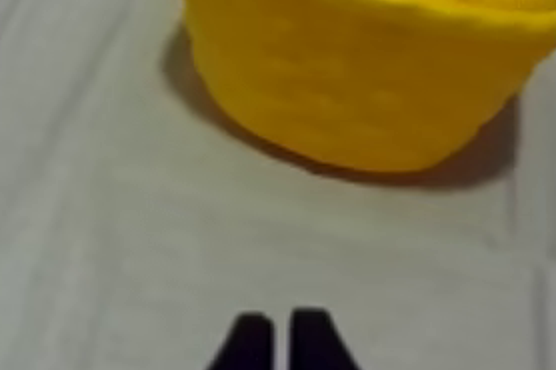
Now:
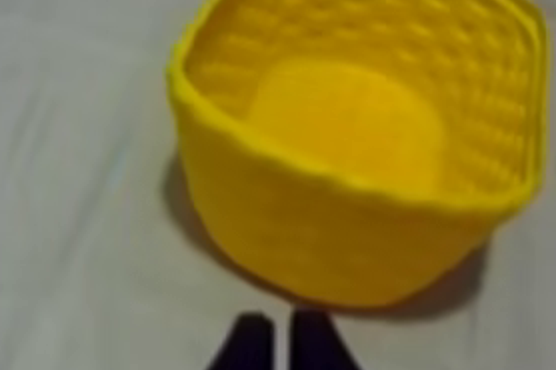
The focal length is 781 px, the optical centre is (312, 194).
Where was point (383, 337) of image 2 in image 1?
[417, 206]
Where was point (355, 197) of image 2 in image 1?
[383, 10]
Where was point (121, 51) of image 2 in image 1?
out of view
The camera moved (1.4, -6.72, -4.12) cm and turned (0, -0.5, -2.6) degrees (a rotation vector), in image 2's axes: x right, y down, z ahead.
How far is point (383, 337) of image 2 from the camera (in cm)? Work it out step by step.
Match in image 1: (417, 206)
Lens distortion: small
Without the rotation = (417, 206) rotated by (0, 0.5, 2.6) degrees = (423, 211)
Shift in y = 211 - 337 = -126 px
Pixels from centre = 211 - 194 = 17 px
Depth = (focal length * move down - pixels from centre * move ahead) / shift = (781 * (-6.72) - 17 * (-4.12)) / (-126) = (-5248.32 - (-70.04)) / (-126) = -5178.28 / (-126) = 41.1 cm
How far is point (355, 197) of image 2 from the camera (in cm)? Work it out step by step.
Match in image 1: (383, 10)
Lens distortion: small
Without the rotation = (383, 10) rotated by (0, 0.5, 2.6) degrees = (398, 13)
Shift in y = 13 - 197 = -184 px
Pixels from centre = 13 - 194 = -181 px
Depth = (focal length * move down - pixels from centre * move ahead) / shift = (781 * (-6.72) - (-181) * (-4.12)) / (-184) = (-5248.32 - 745.72) / (-184) = -5994.04 / (-184) = 32.6 cm
